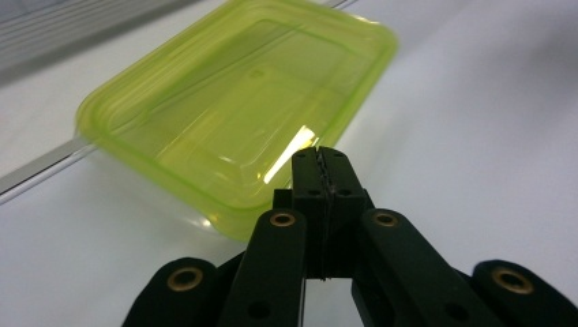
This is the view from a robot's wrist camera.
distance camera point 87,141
178 millimeters
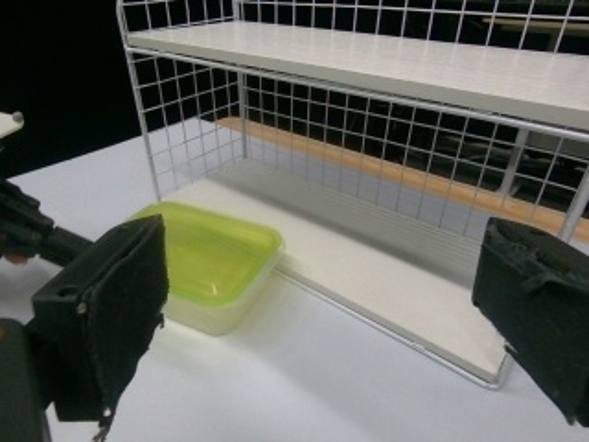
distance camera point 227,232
384 millimeters
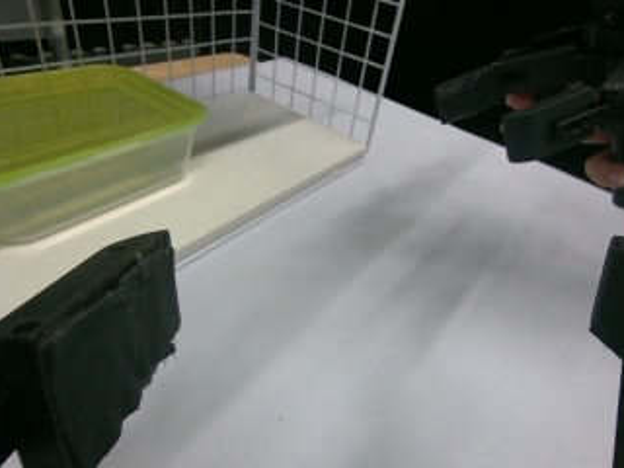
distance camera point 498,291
295 millimeters
